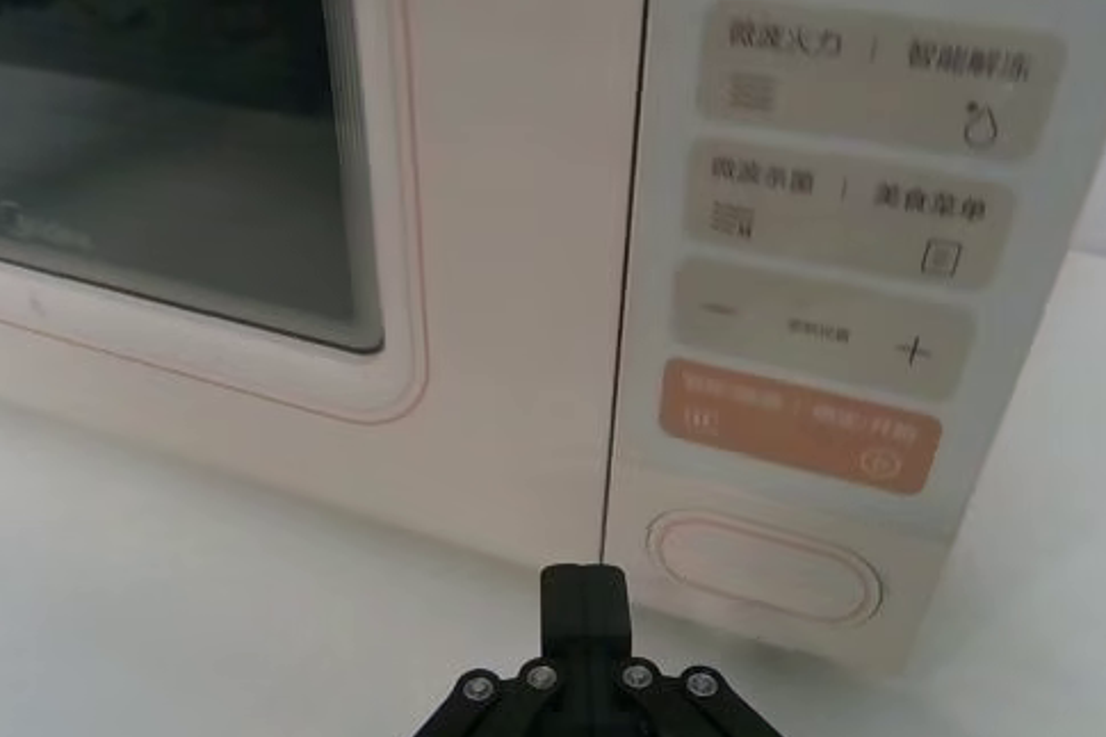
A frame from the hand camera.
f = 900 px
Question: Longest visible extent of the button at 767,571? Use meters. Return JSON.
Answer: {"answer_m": 0.057}

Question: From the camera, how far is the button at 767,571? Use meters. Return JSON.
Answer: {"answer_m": 0.223}

